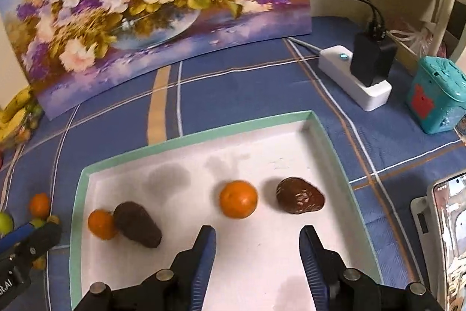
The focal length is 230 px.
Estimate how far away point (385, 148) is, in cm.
23.9
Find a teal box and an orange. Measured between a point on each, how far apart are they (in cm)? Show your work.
Teal box: pixel (441, 94), depth ≈ 19.7 cm
Orange: pixel (238, 196), depth ≈ 19.6 cm
Difference across the image ≈ 26.2 cm
Depth difference = 19.7 − 19.6 = 0.1 cm
Distance = √(difference across the image² + depth difference²) = √(26.2² + 0.1²) = 26.2 cm
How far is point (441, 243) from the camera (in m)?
0.14
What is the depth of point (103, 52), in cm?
30.4
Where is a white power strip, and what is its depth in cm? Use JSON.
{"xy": [334, 59], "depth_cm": 28.9}
